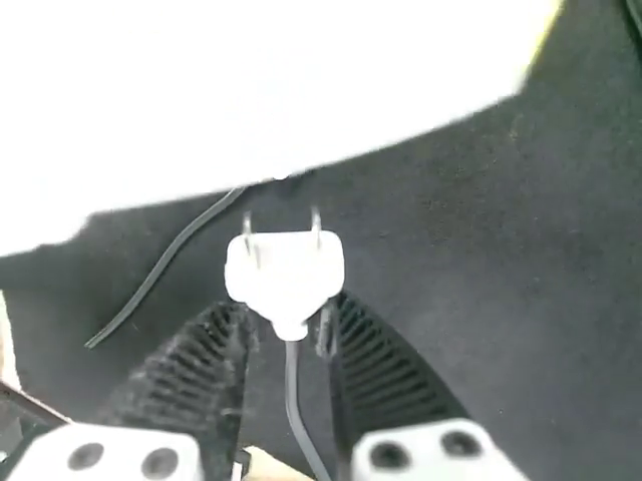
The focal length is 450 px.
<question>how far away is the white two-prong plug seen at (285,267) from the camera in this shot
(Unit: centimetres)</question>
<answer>12.1</answer>
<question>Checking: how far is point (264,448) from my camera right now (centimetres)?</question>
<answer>27.0</answer>
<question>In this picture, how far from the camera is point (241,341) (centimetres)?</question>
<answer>10.7</answer>
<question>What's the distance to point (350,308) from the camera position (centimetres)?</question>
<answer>11.8</answer>
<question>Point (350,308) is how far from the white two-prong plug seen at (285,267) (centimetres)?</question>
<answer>2.0</answer>
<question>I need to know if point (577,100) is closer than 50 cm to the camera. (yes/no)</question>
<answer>yes</answer>
